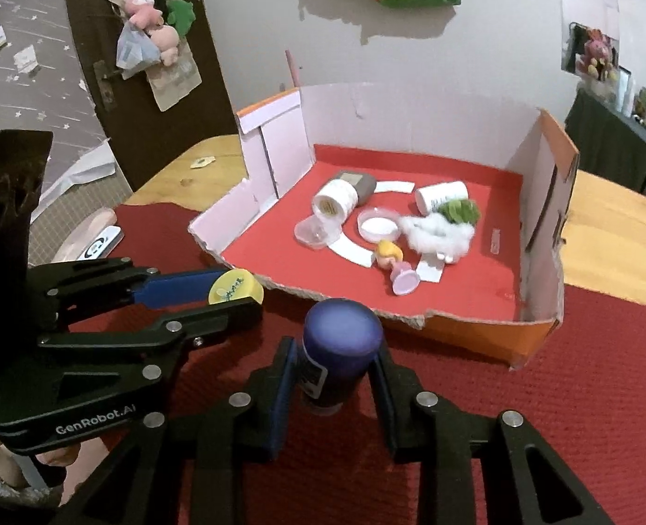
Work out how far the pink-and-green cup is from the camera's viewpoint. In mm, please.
no pink-and-green cup in this image
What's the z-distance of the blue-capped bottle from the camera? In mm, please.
around 90mm
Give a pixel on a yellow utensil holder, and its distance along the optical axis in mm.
no yellow utensil holder visible
